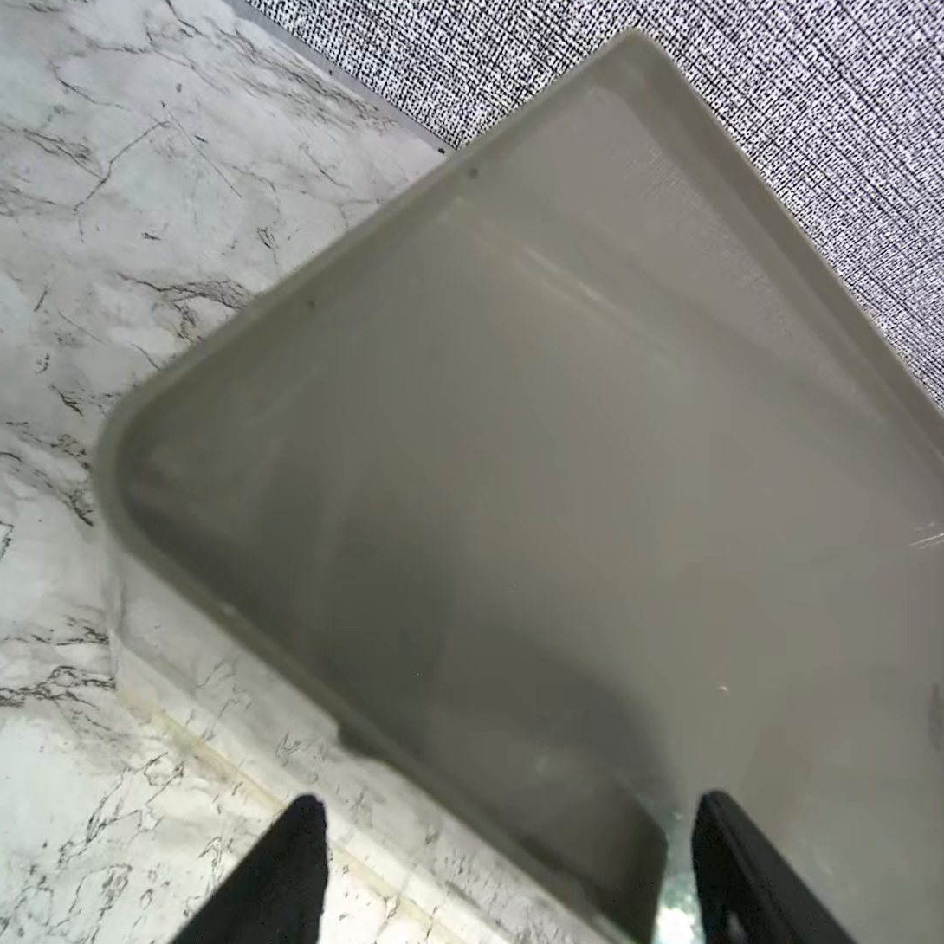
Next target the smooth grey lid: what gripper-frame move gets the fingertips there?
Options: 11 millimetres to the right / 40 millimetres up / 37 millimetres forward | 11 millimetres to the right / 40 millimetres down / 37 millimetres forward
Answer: 11 millimetres to the right / 40 millimetres up / 37 millimetres forward
